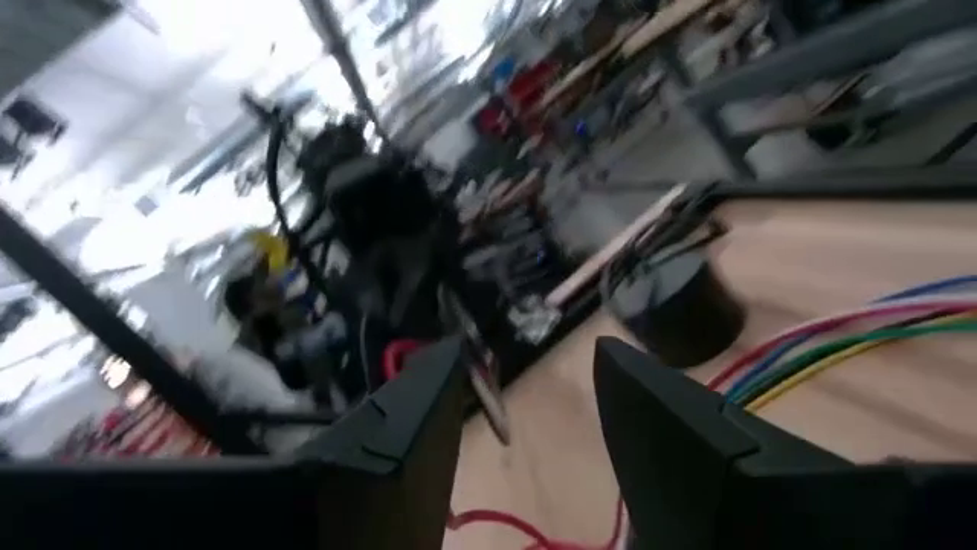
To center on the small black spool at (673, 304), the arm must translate right.
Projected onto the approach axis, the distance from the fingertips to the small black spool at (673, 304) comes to 30 centimeters.
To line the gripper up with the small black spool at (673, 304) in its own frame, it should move 15 centimeters right and 12 centimeters down.
